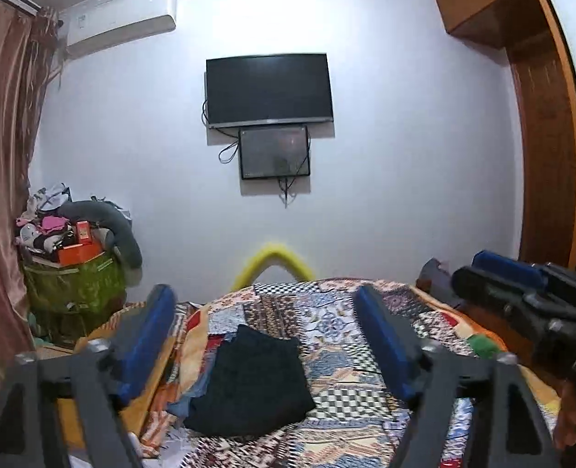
The z-distance from the camera to the surface at (249, 176) is 1.53 m.
The distance from the camera to the surface at (270, 66) comes out to 1.40 m.
The real-world distance between the surface at (270, 66) and the surface at (477, 204) is approximately 1.78 m.
From the surface at (276, 135) to the surface at (465, 28) it is 1.69 m.
From where the picture was taken, the surface at (465, 28) is about 1.34 m away.
Of the surface at (276, 135) and the surface at (336, 445), the lower depth value goes to the surface at (336, 445).
distance from the surface at (336, 445) to the surface at (259, 118) is roughly 1.49 m
When the surface at (477, 204) and the surface at (259, 118) are compared by distance to the camera, the closer is the surface at (259, 118).
